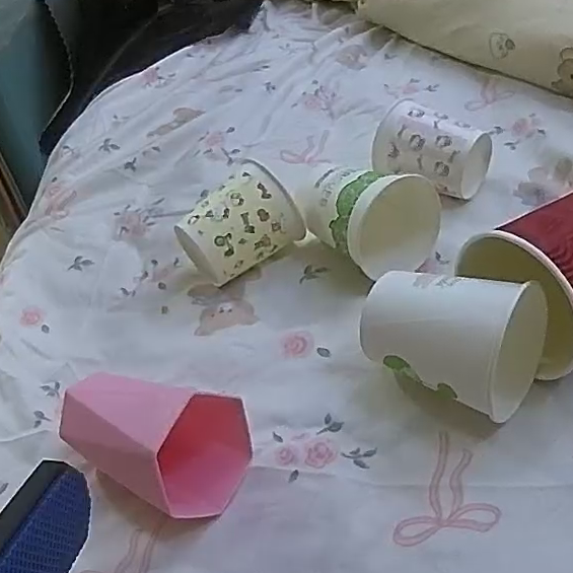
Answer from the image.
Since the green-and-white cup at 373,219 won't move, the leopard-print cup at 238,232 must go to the right in the image to meet it.
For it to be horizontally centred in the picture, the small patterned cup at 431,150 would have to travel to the left.
